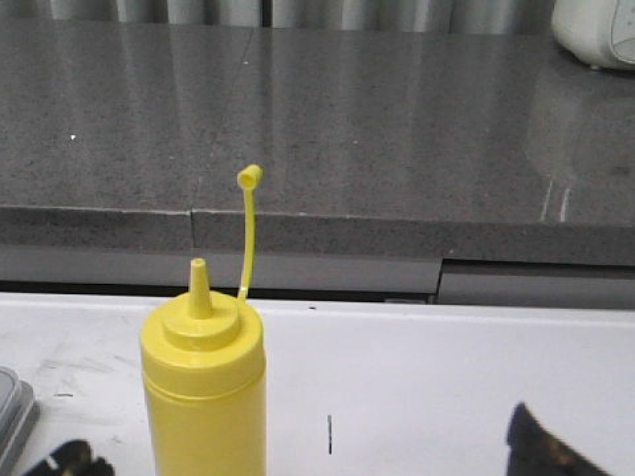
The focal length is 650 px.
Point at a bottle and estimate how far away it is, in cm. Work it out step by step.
Location: (199, 338)
Opposite edges: (144, 369), (264, 368)
Apparent size = sqrt((264 - 144)**2 + (369 - 368)**2) = 120 px
Real size ~ 5.8 cm
Depth = focal length * real size / apparent size = 650 * 5.8 / 120 = 31.4 cm
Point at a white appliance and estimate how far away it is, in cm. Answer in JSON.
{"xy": [611, 33], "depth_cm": 82.1}
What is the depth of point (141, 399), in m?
0.504
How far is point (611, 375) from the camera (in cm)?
53.9
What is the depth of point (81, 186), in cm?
58.3
